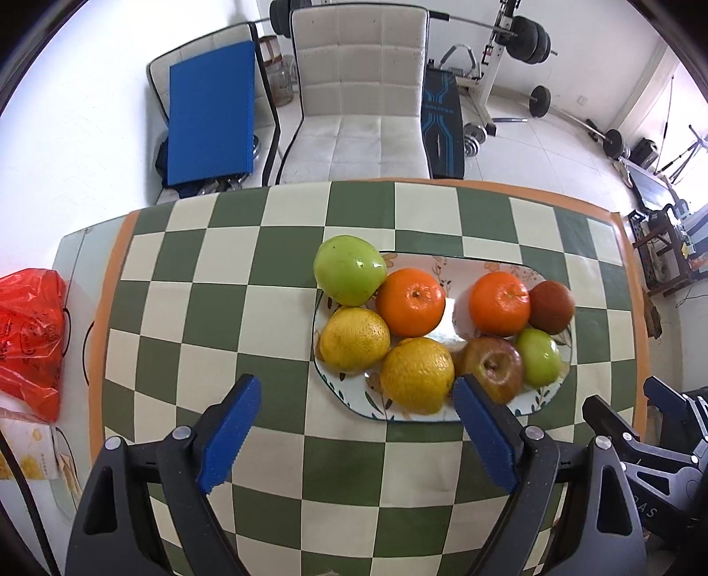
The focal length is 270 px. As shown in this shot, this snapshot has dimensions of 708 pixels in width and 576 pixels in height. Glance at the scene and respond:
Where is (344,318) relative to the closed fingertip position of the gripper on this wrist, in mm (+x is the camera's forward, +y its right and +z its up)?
(81, -9, 21)

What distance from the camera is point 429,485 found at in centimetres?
22.3

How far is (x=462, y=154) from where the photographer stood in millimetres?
1092

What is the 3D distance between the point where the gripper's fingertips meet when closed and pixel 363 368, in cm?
8.5

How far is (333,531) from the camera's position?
21.0 centimetres

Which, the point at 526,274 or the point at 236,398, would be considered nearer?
the point at 236,398

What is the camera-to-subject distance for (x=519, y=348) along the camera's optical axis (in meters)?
0.218

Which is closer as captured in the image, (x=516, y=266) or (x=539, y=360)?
(x=539, y=360)

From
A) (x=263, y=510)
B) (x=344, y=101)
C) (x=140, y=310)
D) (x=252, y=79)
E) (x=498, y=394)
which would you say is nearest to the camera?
(x=498, y=394)

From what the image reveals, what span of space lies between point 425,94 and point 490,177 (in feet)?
1.918

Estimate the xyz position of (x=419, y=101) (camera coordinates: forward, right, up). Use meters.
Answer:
(0.704, 0.211, 0.659)

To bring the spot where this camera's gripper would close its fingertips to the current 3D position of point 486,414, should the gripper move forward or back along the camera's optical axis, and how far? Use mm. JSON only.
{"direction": "back", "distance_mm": 46}

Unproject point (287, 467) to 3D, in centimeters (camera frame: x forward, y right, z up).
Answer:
(23.3, -7.0, -16.9)

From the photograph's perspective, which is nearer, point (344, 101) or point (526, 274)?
point (526, 274)

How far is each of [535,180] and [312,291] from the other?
62.36 inches

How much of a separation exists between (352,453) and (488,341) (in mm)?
166

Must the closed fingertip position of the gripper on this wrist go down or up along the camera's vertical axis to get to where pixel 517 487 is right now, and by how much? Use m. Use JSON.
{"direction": "down", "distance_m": 0.018}

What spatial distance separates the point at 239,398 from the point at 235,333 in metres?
0.196

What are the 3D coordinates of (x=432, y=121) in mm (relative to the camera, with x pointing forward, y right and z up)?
(1111, 386, 901)

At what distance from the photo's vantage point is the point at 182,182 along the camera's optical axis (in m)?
0.657

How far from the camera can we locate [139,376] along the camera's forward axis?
259 mm

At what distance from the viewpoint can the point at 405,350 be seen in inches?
8.06

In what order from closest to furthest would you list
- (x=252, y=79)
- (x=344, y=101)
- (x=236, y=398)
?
(x=236, y=398)
(x=252, y=79)
(x=344, y=101)

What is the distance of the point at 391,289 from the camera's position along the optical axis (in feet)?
0.739

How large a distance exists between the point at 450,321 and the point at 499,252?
114 mm

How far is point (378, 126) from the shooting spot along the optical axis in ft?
2.456
